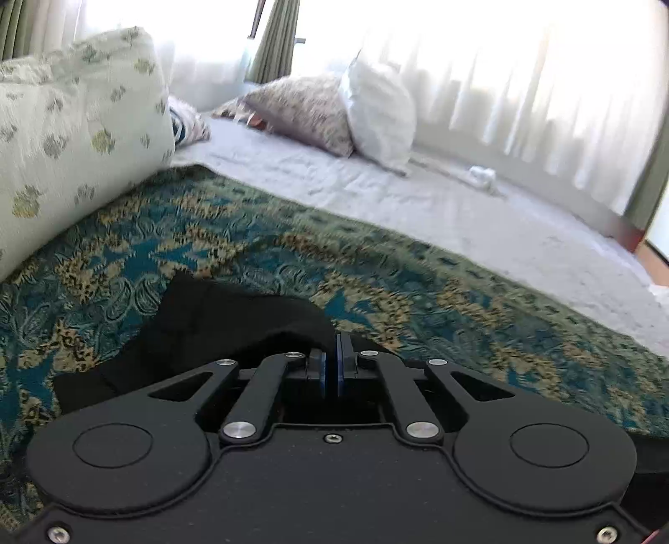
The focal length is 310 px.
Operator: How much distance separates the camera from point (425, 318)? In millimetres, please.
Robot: around 368 millimetres
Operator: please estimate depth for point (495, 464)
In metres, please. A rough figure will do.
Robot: around 0.04 metres
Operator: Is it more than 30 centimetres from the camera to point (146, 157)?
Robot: yep
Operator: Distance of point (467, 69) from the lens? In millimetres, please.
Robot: around 1222 millimetres
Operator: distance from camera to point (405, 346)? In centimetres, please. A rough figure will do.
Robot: around 32 centimetres
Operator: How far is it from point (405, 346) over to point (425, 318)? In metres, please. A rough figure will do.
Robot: around 0.06 metres
